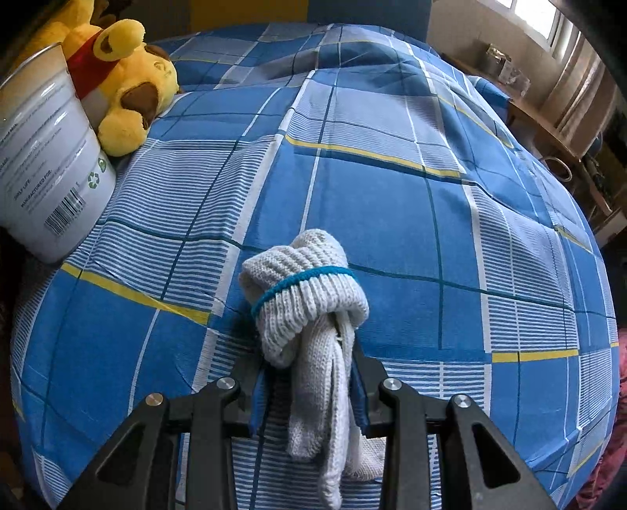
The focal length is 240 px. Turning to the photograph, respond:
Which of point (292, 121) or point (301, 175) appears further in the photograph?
point (292, 121)

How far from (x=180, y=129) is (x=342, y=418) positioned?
28.2 centimetres

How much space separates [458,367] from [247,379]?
0.402 feet

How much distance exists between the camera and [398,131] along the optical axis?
208mm

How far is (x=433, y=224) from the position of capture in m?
0.160

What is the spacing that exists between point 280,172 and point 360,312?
0.126m

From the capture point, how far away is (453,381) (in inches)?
4.57

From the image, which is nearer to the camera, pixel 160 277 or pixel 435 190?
pixel 160 277

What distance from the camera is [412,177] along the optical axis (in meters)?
0.179

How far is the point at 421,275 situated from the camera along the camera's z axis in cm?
14.4

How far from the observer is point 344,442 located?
0.073 meters

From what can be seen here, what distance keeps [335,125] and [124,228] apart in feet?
0.687

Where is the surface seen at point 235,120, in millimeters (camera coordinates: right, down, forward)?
(-75, -158, 203)

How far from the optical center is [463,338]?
128 millimetres

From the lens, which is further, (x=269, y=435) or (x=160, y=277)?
(x=160, y=277)

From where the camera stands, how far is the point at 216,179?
166mm

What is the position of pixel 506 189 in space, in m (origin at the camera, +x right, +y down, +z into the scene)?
(0.226, -0.096, 0.192)

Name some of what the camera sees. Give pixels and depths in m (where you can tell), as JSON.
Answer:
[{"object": "blue band", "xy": [309, 275]}, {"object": "bedspread", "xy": [392, 195], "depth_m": 0.169}, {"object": "tin", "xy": [47, 168]}]
